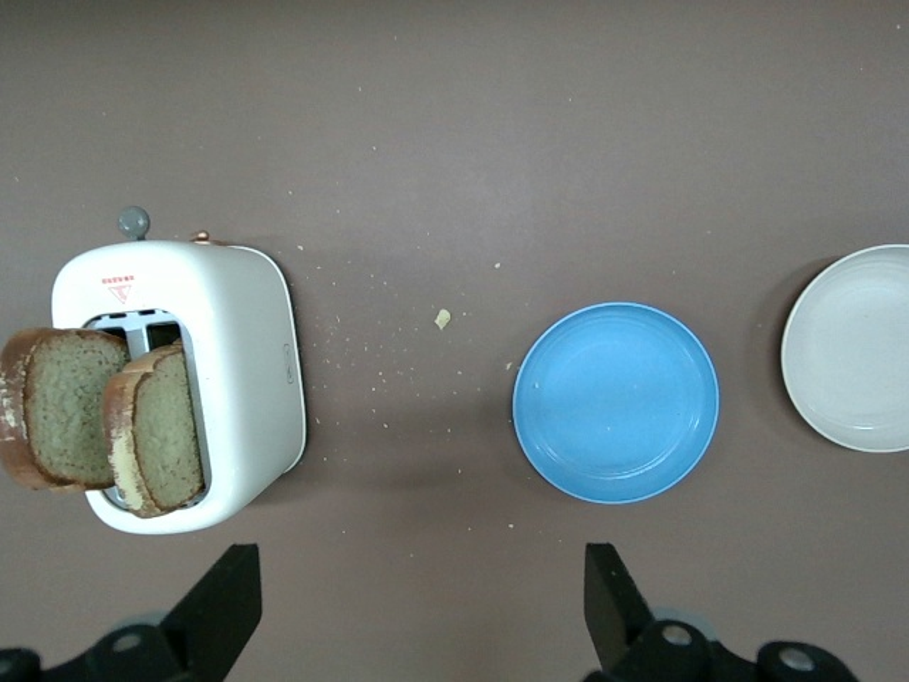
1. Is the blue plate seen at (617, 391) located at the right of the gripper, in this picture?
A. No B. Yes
B. Yes
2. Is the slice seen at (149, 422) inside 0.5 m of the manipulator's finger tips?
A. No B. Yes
B. Yes
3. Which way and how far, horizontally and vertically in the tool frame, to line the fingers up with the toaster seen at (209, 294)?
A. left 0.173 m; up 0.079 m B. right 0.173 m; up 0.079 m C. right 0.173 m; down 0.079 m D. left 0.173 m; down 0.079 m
A. left 0.173 m; up 0.079 m
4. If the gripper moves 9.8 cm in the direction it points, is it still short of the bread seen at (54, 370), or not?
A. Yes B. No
A. Yes
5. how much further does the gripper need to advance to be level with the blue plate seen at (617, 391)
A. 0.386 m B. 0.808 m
A. 0.386 m
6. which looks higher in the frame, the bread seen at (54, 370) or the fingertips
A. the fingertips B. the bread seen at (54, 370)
B. the bread seen at (54, 370)
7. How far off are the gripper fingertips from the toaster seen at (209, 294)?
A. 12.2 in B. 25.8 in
A. 12.2 in
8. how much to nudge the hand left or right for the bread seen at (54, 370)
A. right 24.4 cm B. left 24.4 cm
B. left 24.4 cm
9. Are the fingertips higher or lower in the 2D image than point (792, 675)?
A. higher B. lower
A. higher
